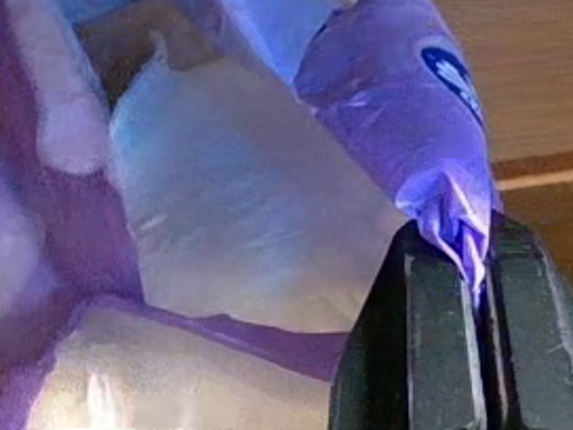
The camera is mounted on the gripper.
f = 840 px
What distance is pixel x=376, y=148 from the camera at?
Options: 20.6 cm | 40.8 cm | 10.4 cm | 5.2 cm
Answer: 10.4 cm
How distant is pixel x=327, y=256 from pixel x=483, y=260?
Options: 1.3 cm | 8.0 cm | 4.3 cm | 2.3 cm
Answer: 4.3 cm
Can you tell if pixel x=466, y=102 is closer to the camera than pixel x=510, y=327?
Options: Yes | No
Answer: No
